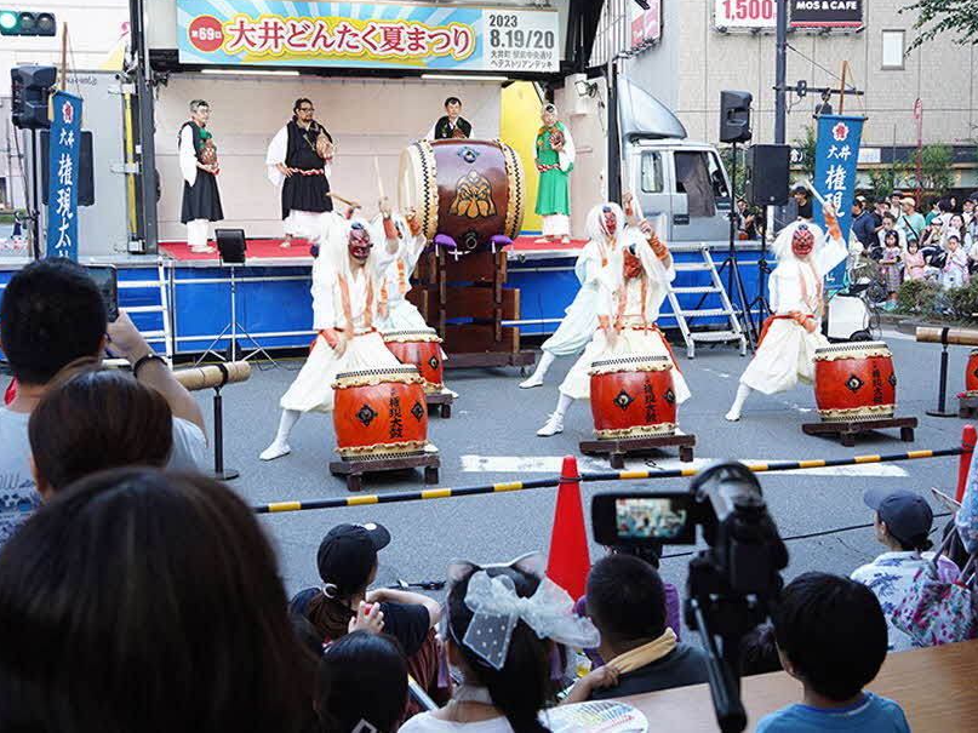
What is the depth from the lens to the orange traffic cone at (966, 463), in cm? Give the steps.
Edge pixels: (971, 424), (961, 501)
True size parallel to the image plane ≈ 36.2 cm
Size in pixels = √((971 - 961)² + (501 - 424)²) = 78 px
Focal length ≈ 1110 px
Depth = focal length · true size / size in pixels = 1110 · 36.2 / 78 = 515.2 cm
